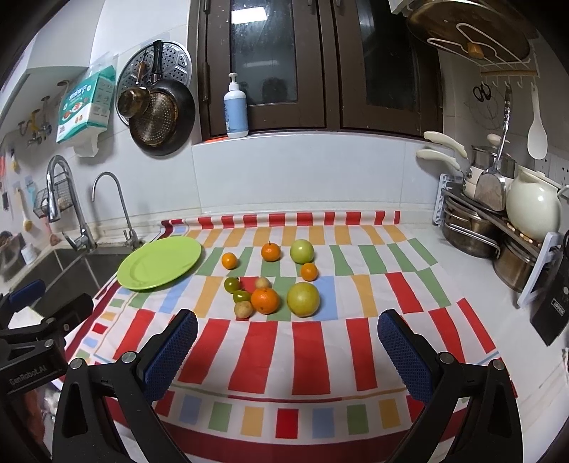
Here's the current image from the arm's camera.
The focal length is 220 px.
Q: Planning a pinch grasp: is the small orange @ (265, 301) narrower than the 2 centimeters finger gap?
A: No
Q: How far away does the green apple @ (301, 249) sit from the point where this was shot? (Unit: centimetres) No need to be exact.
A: 43
